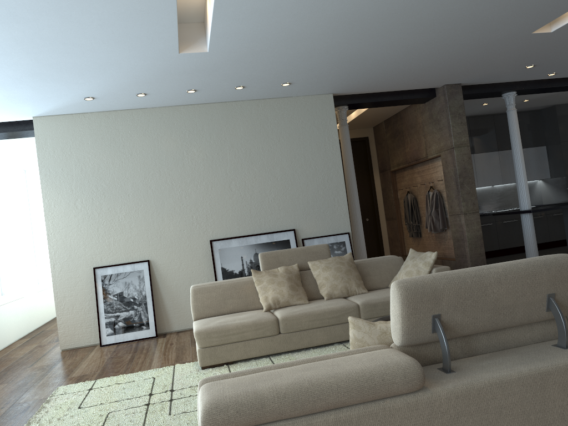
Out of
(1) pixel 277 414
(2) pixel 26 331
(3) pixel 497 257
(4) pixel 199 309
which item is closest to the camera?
(1) pixel 277 414

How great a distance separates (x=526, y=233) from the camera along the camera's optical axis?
808 cm

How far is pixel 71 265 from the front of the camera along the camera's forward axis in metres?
6.28

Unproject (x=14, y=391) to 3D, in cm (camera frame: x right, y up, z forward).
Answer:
(-250, -166, 456)

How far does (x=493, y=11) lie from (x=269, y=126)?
3.16 m

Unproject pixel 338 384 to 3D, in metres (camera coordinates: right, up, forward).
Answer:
(0.18, -0.55, 1.60)

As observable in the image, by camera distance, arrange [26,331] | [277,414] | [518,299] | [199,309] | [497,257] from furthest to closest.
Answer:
[497,257], [26,331], [199,309], [518,299], [277,414]

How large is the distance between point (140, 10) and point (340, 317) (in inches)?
124

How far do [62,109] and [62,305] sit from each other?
2.46m

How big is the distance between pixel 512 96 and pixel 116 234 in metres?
6.58

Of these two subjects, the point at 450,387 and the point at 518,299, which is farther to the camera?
the point at 518,299

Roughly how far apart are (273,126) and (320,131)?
68 cm

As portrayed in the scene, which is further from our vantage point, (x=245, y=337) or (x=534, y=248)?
(x=534, y=248)

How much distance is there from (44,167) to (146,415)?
4.06 m

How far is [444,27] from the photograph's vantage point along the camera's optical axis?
5.03 metres

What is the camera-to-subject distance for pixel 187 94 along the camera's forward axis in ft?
20.2

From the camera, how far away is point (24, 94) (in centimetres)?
539

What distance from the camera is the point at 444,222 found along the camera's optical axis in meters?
7.97

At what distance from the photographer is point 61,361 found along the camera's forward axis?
5.57 m

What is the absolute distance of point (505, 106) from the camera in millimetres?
9921

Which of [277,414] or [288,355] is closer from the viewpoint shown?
[277,414]

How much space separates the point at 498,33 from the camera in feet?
17.8

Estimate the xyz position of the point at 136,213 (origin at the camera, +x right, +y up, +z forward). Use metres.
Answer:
(-1.94, -0.01, 6.47)
